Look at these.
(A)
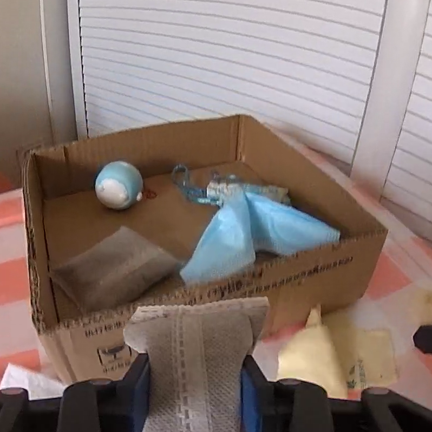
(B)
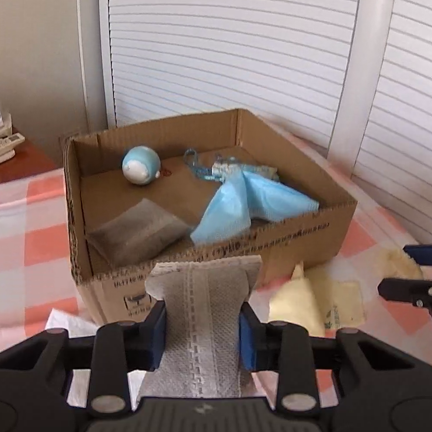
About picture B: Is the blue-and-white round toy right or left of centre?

Left.

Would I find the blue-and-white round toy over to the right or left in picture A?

Left.

